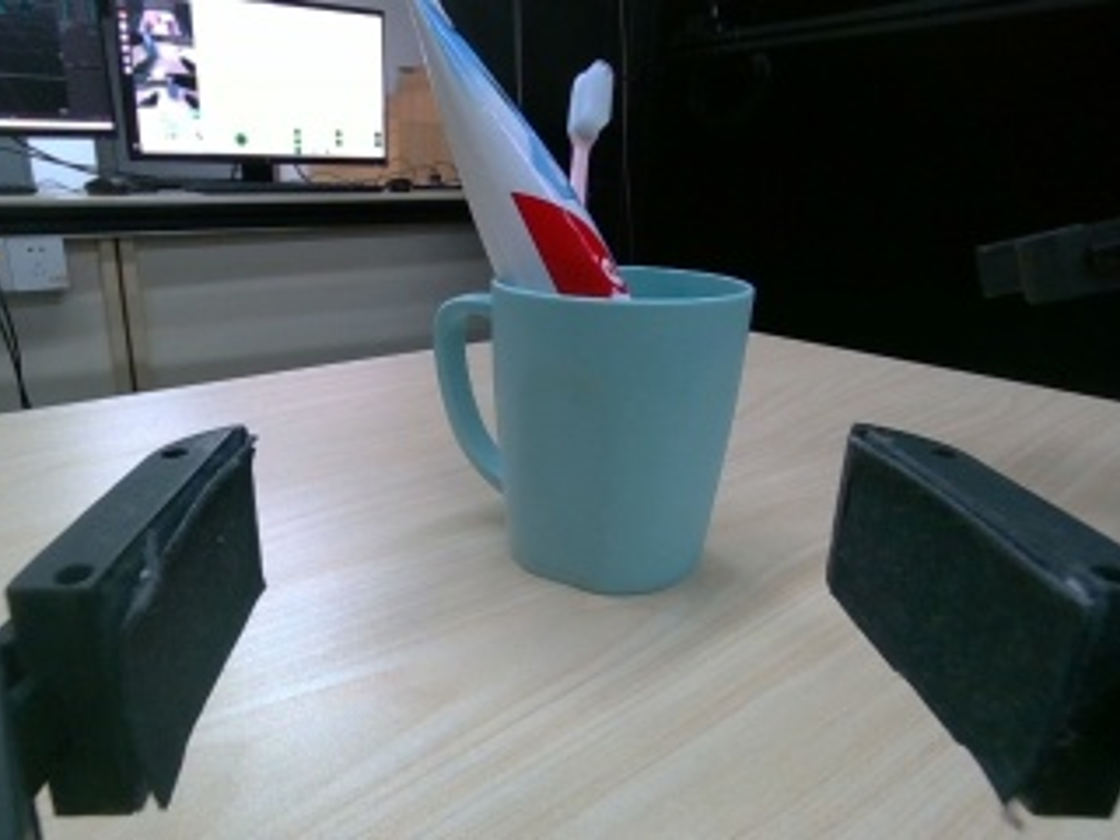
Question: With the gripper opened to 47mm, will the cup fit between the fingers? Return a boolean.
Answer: false

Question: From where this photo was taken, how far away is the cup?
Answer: 240mm

